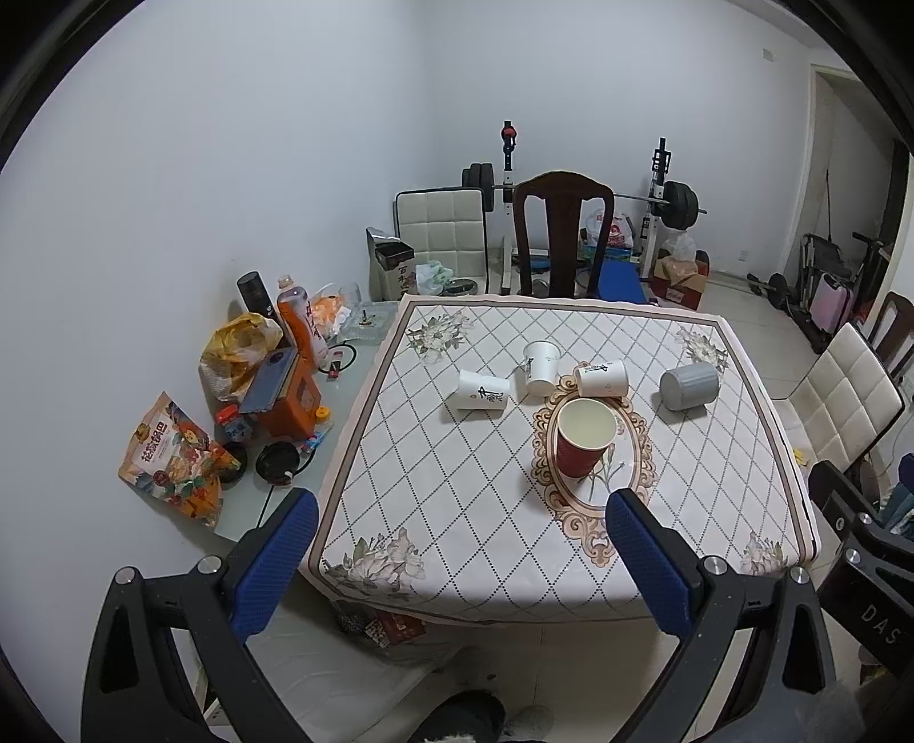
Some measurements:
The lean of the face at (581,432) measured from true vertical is 89°.
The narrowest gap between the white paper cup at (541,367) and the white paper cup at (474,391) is 1.6 inches.
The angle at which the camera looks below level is 44°.
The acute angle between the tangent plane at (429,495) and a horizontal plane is 0°.
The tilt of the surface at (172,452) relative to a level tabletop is 56°.
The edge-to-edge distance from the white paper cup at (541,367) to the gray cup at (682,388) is 8.4 inches.
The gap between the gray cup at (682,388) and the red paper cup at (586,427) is 7.6 inches.
